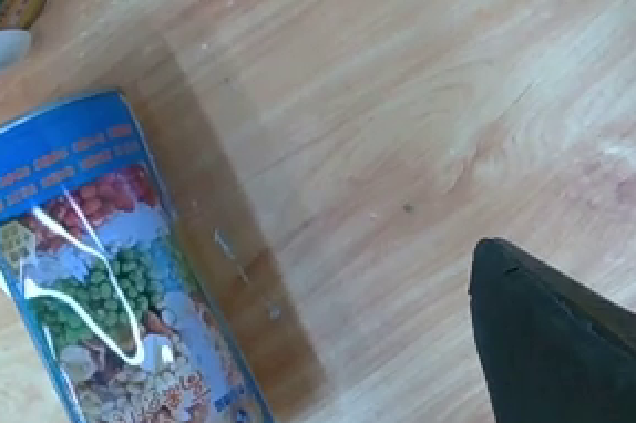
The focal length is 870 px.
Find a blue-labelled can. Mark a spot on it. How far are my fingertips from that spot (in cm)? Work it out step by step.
Where the fingertips would meet: pixel (211, 262), depth: about 14.9 cm
Blue-labelled can: pixel (74, 220), depth: about 28.0 cm
Ahead = object depth - fingertip depth = 28.0 - 14.9 = 13.1 cm
Right of the fingertips: about -5.0 cm
Down from the fingertips: about 0.4 cm
Total distance = sqrt(ahead^2 + right^2 + down^2) = sqrt(13.1^2 + (-5.0)^2 + 0.4^2) = 14.0 cm
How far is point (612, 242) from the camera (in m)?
0.296
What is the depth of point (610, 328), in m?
0.101
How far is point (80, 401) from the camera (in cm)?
28.5
